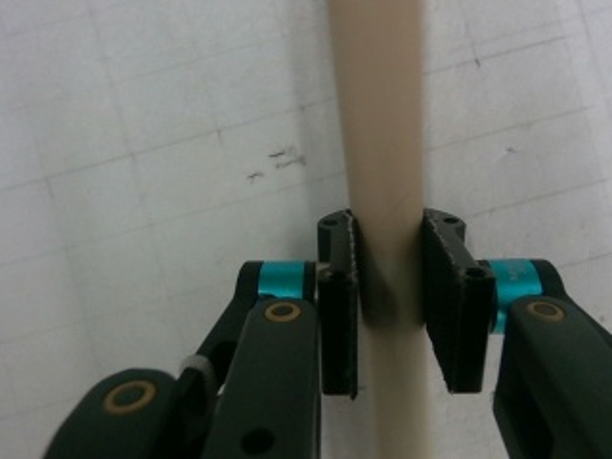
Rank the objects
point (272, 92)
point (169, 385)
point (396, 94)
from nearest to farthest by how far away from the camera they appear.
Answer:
point (169, 385)
point (396, 94)
point (272, 92)

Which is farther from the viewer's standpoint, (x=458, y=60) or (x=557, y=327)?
(x=458, y=60)

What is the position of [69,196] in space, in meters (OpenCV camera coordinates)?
(-0.062, -0.009, 0.115)

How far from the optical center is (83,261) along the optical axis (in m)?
0.115

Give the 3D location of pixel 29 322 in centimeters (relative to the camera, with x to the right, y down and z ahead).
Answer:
(-7.3, 2.5, 11.6)

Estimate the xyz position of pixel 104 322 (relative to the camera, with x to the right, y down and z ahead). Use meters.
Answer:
(-0.053, 0.024, 0.114)

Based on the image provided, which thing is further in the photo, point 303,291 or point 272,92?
point 272,92

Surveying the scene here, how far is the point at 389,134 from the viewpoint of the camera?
8.8cm

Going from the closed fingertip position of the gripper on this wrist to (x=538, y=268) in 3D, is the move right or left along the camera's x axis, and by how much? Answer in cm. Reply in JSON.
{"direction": "right", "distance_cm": 2.2}

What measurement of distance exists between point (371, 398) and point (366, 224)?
4.0 centimetres

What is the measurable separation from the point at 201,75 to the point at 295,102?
0.084ft

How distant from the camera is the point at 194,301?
0.367ft

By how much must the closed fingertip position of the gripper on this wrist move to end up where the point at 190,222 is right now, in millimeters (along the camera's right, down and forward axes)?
(-49, -8, 1)

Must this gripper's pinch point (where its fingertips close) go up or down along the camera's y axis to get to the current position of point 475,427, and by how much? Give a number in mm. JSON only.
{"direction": "down", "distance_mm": 45}

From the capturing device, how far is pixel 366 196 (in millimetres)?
89

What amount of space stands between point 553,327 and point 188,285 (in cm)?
8.6

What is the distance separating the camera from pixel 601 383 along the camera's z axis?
1.88 inches

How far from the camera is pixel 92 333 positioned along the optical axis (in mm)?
115

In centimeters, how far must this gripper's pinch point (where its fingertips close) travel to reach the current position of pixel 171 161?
5.9

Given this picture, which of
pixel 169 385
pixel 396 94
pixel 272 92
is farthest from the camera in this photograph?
pixel 272 92

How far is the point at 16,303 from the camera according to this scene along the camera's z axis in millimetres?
117

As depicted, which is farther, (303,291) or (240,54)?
(240,54)

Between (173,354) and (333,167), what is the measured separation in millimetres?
65

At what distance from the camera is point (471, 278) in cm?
6.6

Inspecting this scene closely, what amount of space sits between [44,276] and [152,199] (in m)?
0.035

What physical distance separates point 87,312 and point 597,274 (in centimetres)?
13.5

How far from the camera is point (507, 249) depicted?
0.342ft
